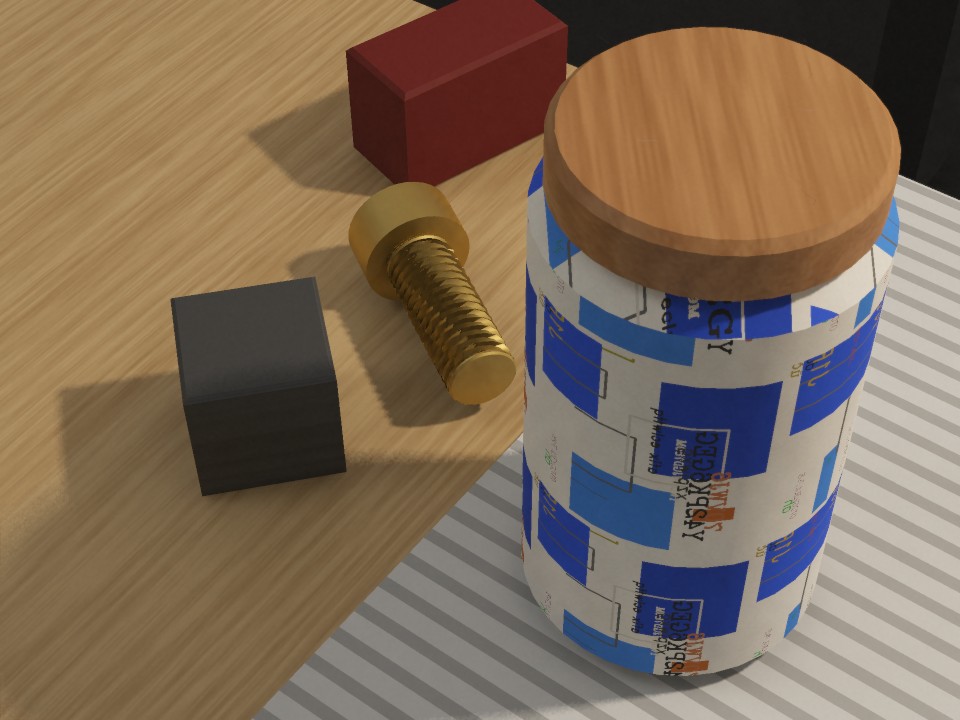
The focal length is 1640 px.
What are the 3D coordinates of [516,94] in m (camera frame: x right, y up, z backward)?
(0.011, 0.081, -0.503)

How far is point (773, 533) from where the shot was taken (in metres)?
0.34

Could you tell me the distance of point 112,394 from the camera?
1.475ft

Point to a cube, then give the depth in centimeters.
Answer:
[258,385], 40.0 centimeters

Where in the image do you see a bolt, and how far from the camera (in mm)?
[432, 286], 443 mm

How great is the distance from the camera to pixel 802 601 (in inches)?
14.98

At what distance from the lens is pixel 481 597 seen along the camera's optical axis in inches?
15.77

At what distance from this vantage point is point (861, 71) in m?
2.00

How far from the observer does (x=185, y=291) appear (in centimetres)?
47.7

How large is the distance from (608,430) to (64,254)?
0.23 metres

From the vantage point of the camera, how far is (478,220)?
49.7 cm

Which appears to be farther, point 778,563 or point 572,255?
point 778,563

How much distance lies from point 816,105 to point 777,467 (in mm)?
72

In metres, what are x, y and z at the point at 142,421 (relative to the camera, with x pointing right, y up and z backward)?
(-0.091, -0.017, -0.443)

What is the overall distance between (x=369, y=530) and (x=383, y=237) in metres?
0.08

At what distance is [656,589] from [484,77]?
0.19m

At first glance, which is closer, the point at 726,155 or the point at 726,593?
the point at 726,155

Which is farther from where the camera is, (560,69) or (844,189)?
(560,69)

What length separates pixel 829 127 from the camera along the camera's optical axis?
30.6 cm
